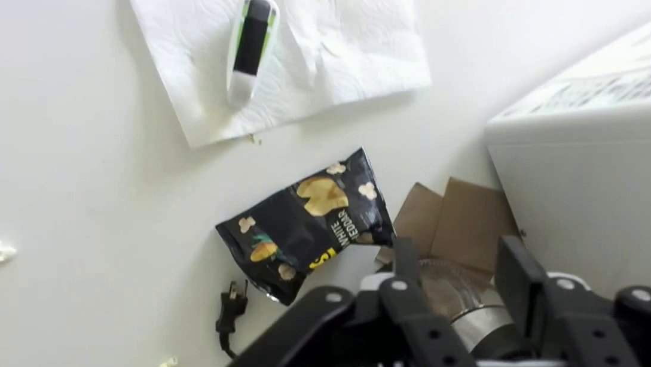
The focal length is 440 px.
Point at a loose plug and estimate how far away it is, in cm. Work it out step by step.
Pixel: (231, 312)
Edge pixels: (224, 351), (237, 282)
Span in pixels = sqrt((237 - 224)^2 + (351 - 282)^2) = 70 px
Physical span ≈ 7.4 cm
Distance = focal length * physical span / span in pixels = 440 * 7.4 / 70 = 46.5 cm
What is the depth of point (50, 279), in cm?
41.6
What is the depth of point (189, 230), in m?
0.447
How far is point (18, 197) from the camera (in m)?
0.398
